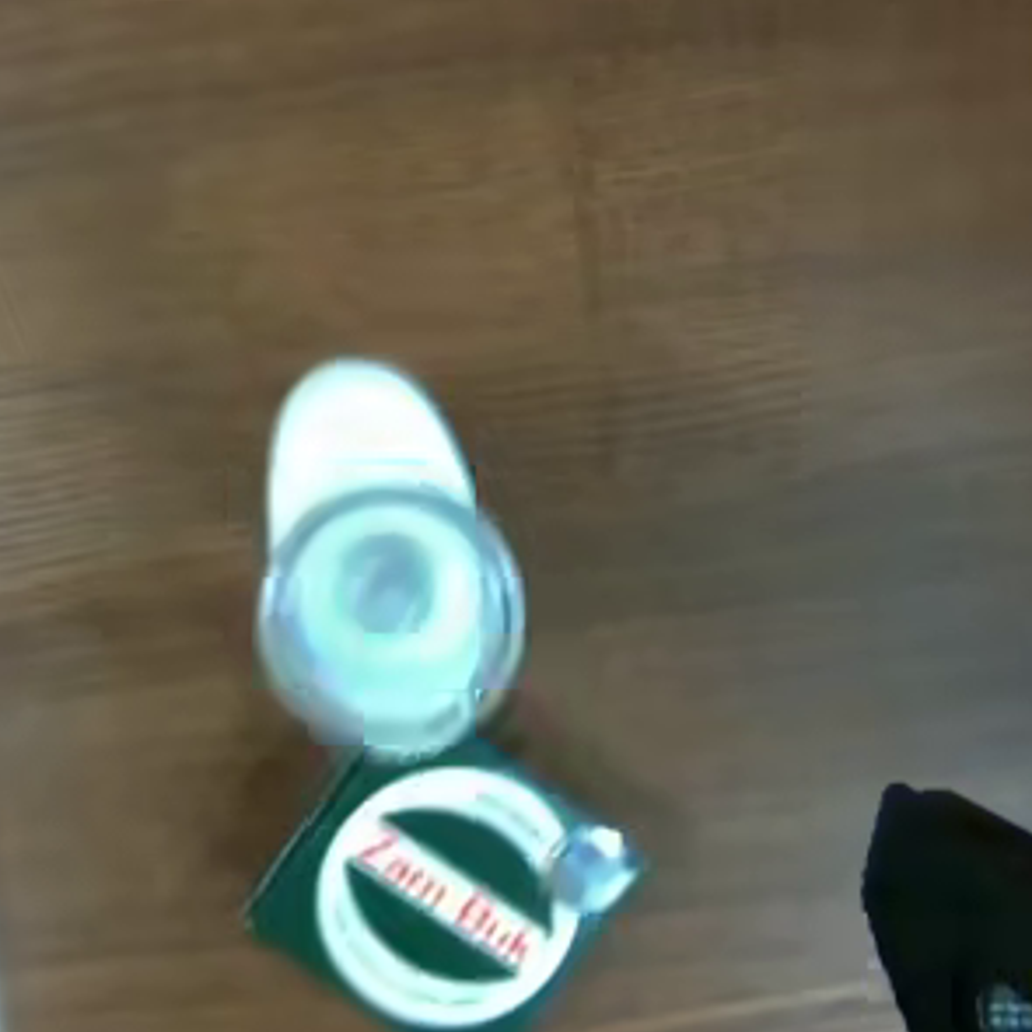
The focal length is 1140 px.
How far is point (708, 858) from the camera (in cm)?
26.9
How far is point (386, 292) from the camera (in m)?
0.270
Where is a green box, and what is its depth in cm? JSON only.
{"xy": [407, 907], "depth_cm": 24.1}
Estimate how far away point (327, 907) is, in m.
0.242
